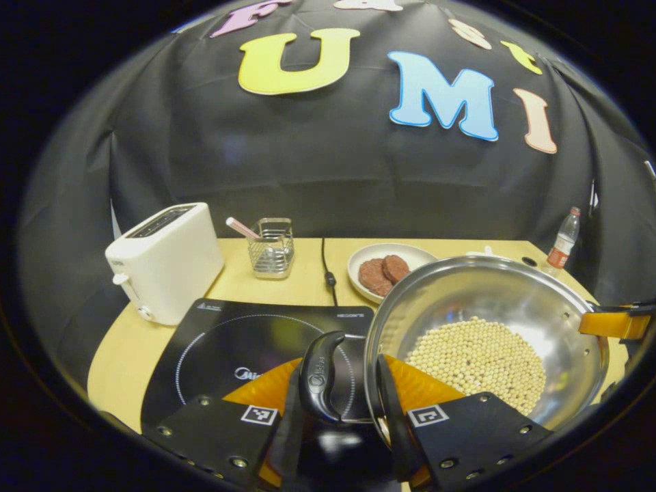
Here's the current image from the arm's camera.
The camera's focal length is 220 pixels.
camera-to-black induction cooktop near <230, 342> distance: 23.4 centimetres
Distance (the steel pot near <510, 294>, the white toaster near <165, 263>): 51.0 centimetres
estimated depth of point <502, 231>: 62.0 centimetres
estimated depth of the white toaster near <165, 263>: 27.9 centimetres
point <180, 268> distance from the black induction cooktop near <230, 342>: 18.6 centimetres
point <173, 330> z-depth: 30.1 centimetres
